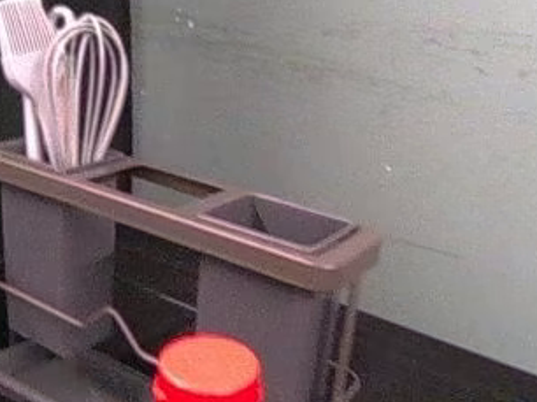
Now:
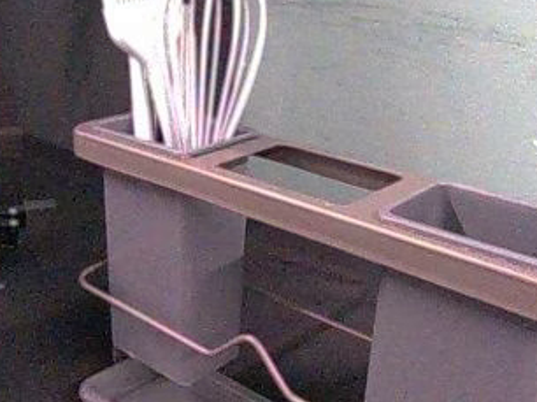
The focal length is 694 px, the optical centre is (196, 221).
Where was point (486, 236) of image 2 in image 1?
[277, 231]
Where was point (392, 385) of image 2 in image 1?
hidden
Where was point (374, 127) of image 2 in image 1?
[255, 152]
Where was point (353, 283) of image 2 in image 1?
hidden
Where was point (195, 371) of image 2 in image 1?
[75, 345]
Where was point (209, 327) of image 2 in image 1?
[85, 308]
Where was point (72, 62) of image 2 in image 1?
out of view
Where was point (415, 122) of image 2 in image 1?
[289, 148]
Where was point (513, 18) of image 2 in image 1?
[366, 61]
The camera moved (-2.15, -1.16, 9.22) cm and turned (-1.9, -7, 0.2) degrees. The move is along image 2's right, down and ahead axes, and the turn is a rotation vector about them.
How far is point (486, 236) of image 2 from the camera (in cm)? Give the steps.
Same point in image 1: (277, 231)
Lens distortion: small
With the camera's turn undone = (277, 231) rotated by (1.9, 7, -0.2) degrees = (365, 207)
Shift in x = 365 − 486 = -121 px
Pixels from centre = 365 − 196 = 169 px
Depth = (focal length × move right − pixels from centre × move ahead) / shift = (694 × (-2.15) − 169 × 9.22) / (-121) = (-1492.1 − 1558.18) / (-121) = -3050.28 / (-121) = 25.2 cm
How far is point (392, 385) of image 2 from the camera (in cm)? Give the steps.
Same point in image 1: hidden, so can't triangulate
Depth by eye ≈ 25.0 cm
